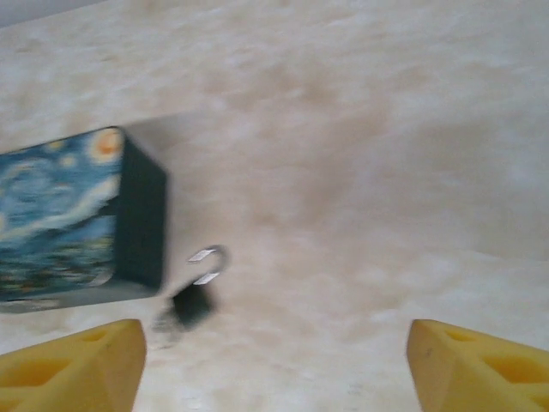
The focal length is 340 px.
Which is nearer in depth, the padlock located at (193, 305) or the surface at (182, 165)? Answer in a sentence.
The padlock located at (193, 305) sits closer.

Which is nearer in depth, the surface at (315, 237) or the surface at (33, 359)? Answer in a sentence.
The surface at (33, 359) sits closer.

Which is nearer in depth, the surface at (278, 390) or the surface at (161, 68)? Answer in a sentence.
The surface at (278, 390) sits closer.

